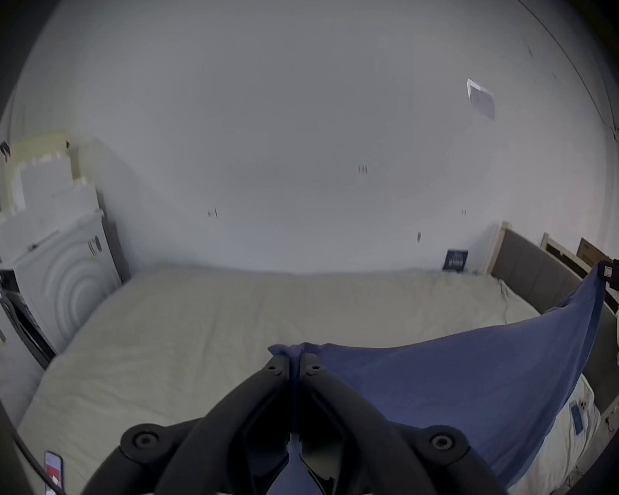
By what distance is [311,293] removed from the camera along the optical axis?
81.6 cm

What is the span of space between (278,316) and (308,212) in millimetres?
454

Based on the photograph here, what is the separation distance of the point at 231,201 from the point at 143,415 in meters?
0.83

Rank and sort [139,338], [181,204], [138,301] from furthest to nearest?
[181,204], [138,301], [139,338]

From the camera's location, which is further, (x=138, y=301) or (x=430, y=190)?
(x=430, y=190)

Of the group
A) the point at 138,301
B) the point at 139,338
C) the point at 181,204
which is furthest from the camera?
the point at 181,204

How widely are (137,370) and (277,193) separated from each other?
0.81 metres

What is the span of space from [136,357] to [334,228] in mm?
898

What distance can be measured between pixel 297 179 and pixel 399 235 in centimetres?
54.5

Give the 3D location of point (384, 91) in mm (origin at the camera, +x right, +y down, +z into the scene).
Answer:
(322, -657, 701)

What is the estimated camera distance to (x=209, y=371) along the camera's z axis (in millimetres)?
441

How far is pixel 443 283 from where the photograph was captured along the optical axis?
894 millimetres

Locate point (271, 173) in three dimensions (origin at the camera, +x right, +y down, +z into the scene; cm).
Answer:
(-15.1, -30.6, 82.5)

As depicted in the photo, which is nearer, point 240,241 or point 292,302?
point 292,302

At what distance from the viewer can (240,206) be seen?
86.9cm

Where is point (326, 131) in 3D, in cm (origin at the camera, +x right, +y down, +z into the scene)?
(7.2, -46.8, 76.9)

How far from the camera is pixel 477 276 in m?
0.95

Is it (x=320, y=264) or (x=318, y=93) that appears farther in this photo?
(x=320, y=264)

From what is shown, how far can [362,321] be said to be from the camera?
0.68m

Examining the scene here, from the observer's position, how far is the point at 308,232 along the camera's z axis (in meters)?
0.94

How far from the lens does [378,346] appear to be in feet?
1.86

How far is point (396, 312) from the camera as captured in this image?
0.71 m

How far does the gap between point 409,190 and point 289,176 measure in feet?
1.78
